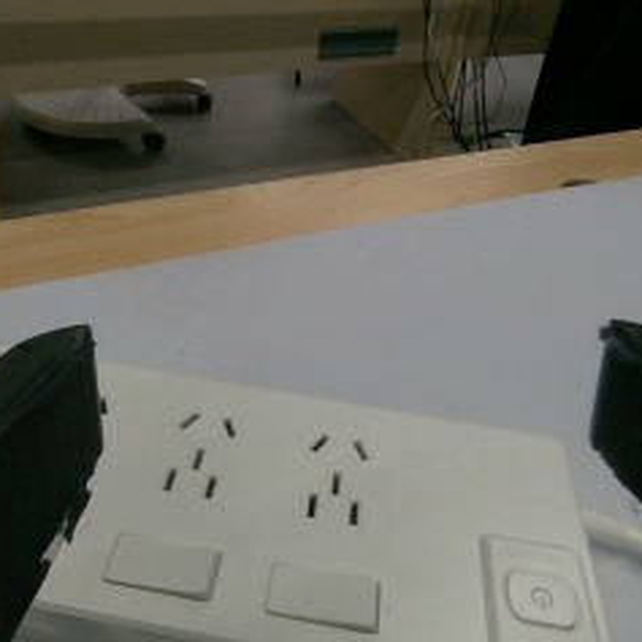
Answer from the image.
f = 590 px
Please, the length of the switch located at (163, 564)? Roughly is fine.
roughly 29 millimetres
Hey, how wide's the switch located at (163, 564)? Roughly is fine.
roughly 12 millimetres
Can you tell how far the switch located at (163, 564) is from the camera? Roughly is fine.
roughly 158 millimetres
